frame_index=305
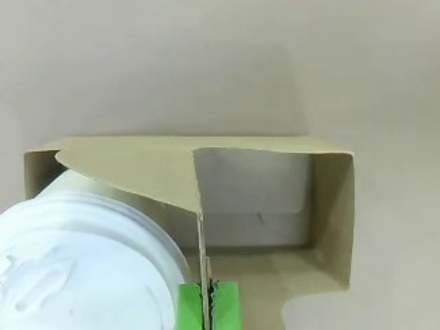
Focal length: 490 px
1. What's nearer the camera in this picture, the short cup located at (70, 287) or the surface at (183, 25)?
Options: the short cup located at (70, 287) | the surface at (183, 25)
the short cup located at (70, 287)
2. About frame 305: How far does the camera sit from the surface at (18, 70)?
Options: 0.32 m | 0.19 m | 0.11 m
0.32 m
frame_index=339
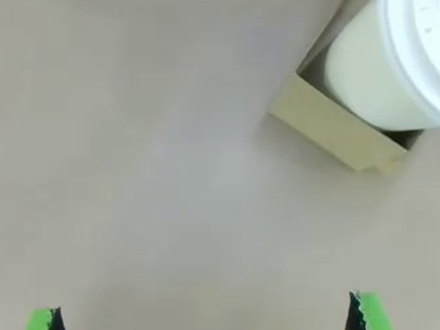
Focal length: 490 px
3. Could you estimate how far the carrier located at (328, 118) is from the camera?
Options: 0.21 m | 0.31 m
0.31 m
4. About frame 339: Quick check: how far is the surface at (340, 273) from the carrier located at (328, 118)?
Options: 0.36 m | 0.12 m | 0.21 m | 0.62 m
0.12 m
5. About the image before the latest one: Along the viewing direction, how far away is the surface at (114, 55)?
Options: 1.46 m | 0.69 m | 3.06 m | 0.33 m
0.33 m
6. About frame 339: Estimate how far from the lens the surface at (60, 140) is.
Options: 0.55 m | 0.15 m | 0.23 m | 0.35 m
0.35 m
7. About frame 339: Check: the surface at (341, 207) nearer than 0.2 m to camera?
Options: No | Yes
No
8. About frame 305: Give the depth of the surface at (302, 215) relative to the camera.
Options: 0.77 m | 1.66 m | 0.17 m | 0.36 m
0.36 m
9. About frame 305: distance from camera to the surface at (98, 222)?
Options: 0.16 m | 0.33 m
0.16 m
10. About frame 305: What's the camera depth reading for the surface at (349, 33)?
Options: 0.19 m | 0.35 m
0.35 m
